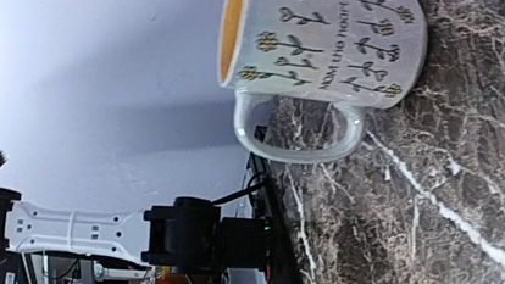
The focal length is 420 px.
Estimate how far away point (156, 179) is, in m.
0.693
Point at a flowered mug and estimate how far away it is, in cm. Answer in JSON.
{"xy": [314, 32], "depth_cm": 21.8}
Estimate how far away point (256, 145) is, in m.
0.265
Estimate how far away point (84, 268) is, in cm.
88.8
